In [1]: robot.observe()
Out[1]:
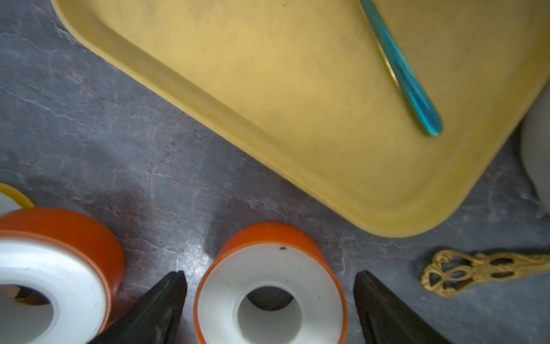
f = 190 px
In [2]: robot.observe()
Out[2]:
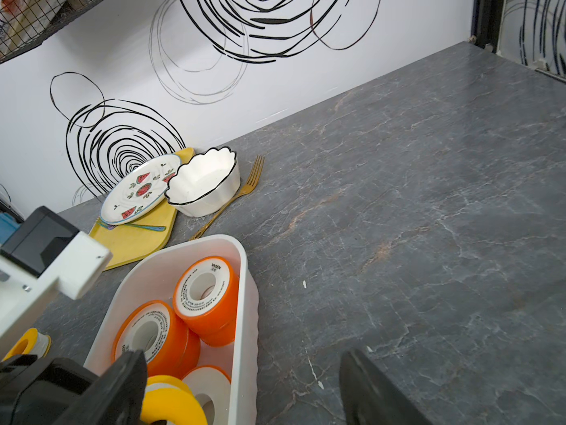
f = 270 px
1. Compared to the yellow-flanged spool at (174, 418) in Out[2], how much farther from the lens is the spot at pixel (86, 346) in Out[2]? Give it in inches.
7.1
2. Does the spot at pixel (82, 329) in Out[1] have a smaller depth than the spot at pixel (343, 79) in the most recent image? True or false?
true
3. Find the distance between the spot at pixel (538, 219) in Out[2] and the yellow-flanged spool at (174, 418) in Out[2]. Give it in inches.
12.8
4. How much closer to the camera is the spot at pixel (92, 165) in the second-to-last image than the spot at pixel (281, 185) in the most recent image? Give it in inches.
12.4
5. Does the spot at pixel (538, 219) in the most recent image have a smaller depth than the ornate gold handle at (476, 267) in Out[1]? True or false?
false
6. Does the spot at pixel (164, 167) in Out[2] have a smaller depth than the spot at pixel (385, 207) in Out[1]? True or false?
false
